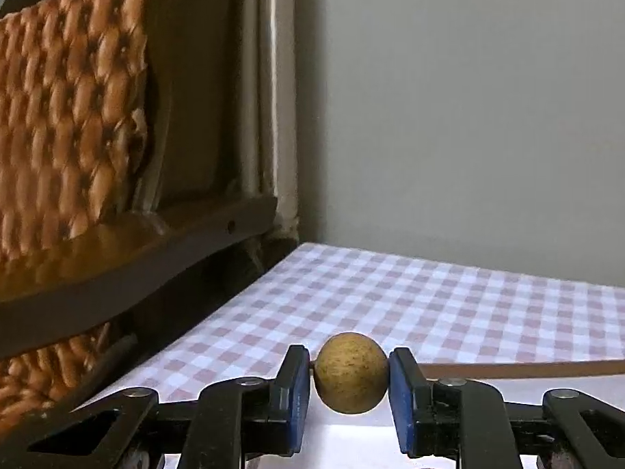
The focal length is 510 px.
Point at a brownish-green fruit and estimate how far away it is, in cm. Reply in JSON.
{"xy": [351, 364], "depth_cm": 14.1}
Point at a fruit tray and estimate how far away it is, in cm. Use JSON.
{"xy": [351, 453], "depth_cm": 27.2}
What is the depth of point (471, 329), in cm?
41.7
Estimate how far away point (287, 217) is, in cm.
63.0
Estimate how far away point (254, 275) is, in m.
0.584
